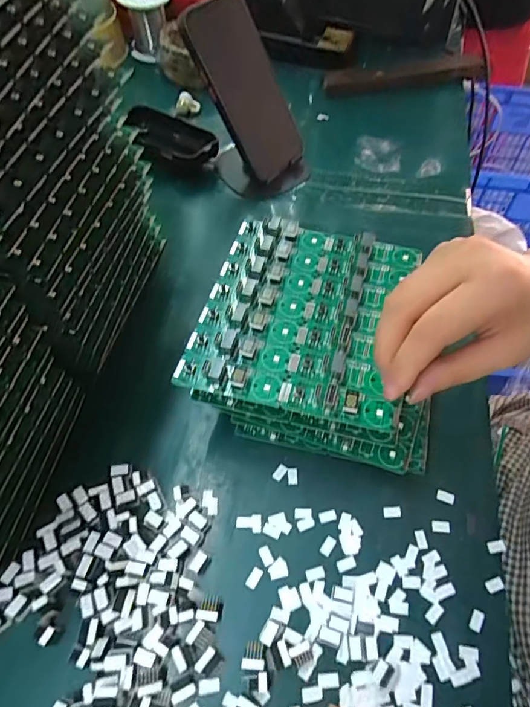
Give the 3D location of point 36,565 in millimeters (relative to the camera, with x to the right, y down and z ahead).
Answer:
(-136, 129, 283)

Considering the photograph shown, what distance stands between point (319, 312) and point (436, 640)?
0.213 metres

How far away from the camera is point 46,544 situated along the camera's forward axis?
289 millimetres

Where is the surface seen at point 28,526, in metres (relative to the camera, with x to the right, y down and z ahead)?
(-0.150, 0.112, 0.302)

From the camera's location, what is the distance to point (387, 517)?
0.967ft

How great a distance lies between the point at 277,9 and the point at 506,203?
0.783 meters

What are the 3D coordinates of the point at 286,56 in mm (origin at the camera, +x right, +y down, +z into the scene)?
(30, -378, 593)

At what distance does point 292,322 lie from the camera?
0.300 m

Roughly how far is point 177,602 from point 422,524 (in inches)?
6.34

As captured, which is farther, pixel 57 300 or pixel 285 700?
pixel 57 300

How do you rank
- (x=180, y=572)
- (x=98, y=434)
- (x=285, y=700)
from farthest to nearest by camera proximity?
(x=98, y=434)
(x=180, y=572)
(x=285, y=700)

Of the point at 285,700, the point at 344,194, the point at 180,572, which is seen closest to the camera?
the point at 285,700

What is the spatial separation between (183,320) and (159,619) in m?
0.220

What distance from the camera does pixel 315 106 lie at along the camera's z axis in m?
0.529

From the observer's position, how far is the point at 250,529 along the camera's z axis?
29.6 centimetres

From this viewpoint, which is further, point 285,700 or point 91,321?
point 91,321

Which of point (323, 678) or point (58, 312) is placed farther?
point (58, 312)

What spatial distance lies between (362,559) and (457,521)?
0.069 meters

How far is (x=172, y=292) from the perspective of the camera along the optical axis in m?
0.410

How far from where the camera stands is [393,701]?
9.41 inches

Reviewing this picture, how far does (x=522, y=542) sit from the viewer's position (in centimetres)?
35.7

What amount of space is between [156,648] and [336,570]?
11.2 cm

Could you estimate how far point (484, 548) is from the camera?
0.279 meters
